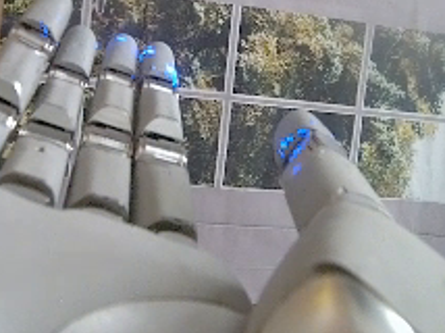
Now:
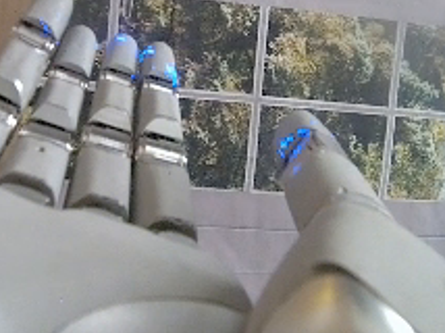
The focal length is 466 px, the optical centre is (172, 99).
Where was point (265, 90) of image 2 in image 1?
[236, 88]
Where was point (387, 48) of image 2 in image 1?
[356, 49]
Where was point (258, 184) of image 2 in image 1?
[228, 180]
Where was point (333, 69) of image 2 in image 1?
[303, 69]
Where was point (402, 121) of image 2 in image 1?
[369, 121]
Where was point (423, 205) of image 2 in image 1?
[387, 202]
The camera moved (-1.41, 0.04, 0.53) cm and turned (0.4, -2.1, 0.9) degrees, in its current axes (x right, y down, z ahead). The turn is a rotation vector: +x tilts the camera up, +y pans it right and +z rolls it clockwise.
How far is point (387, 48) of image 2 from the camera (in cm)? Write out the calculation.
Same point in image 1: (356, 49)
Lens distortion: small
Without the rotation = (356, 49) rotated by (-0.4, 2.1, -0.9) degrees = (375, 48)
Shift in x = 375 - 387 = -12 px
Pixels from centre = 375 - 172 = 203 px
Depth = (focal length * move right - pixels from centre * move ahead) / shift = (466 * (-1.41) - 203 * 0.53) / (-12) = (-657.06 - 107.59) / (-12) = -764.65 / (-12) = 63.7 cm
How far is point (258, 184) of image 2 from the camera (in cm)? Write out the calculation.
Same point in image 1: (228, 180)
Lens distortion: small, but non-square pixels can throw off triangulation
Estimated depth: about 63.2 cm
